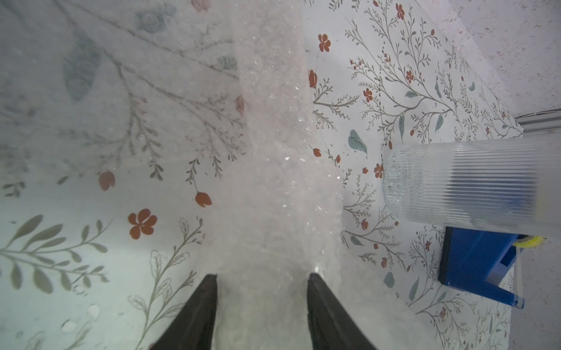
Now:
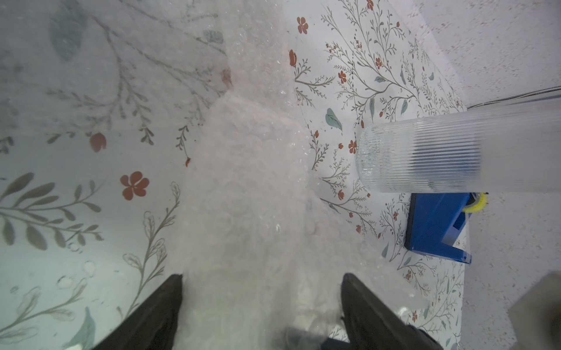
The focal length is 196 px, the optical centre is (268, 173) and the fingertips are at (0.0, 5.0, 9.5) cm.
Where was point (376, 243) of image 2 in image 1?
[405, 277]
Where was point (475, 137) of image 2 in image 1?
[529, 169]
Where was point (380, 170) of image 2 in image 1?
[410, 198]
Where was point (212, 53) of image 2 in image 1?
[226, 80]
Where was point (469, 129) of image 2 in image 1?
[520, 159]
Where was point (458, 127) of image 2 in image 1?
[507, 155]
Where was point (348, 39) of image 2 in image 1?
[375, 53]
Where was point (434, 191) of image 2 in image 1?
[476, 227]
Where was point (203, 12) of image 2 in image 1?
[217, 39]
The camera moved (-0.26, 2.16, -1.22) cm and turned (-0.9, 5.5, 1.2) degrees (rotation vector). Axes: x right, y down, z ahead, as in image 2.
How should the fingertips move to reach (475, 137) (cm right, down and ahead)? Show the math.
Match in image 1: (529, 169)
Lens distortion: small, but non-square pixels can throw off triangulation
Depth ≈ 17.4 cm
Right of the camera ≈ 18.5 cm
Down from the camera ≈ -3.0 cm
From the fingertips = (right, down, depth) - fingertips = (18.5, -3.0, 17.4) - (0.0, 5.0, 9.5) = (18.5, -8.0, 7.9) cm
Is that point where the fingertips would close? no
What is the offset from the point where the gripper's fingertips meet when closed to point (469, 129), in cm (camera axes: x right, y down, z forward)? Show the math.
Match in image 1: (520, 159)
Lens distortion: small, but non-square pixels can throw off triangulation
Depth ≈ 17.8 cm
Right of the camera ≈ 18.3 cm
Down from the camera ≈ -3.7 cm
From the fingertips = (right, down, depth) - fingertips = (18.3, -3.7, 17.8) - (0.0, 5.0, 9.5) = (18.3, -8.7, 8.3) cm
Is that point where the fingertips would close? no
